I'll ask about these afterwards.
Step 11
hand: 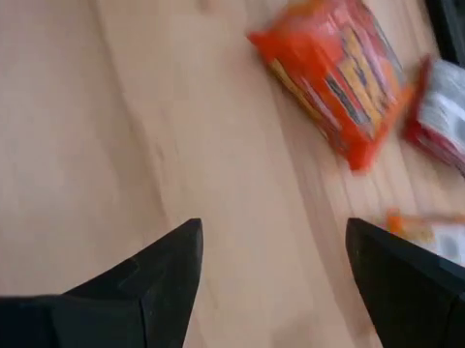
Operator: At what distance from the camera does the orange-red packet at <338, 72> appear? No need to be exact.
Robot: About 23 centimetres.
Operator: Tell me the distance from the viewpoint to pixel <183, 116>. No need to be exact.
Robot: About 22 centimetres.
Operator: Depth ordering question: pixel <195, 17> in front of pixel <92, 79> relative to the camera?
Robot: No.
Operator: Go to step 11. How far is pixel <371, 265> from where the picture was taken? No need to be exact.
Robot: About 9 centimetres.
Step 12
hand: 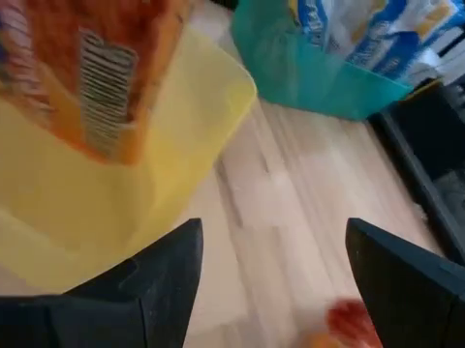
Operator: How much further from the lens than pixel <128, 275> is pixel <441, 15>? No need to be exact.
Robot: About 21 centimetres.
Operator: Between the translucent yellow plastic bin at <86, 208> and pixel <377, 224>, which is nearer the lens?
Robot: The translucent yellow plastic bin at <86, 208>.
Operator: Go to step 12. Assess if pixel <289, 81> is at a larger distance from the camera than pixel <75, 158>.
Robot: Yes.
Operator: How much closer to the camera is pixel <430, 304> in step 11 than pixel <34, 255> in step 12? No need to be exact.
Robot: 7 centimetres.
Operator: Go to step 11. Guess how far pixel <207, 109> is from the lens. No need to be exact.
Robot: About 22 centimetres.
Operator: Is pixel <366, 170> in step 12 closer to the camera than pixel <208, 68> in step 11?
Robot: No.
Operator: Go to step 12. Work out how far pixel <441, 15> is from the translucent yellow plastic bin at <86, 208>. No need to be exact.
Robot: About 33 centimetres.
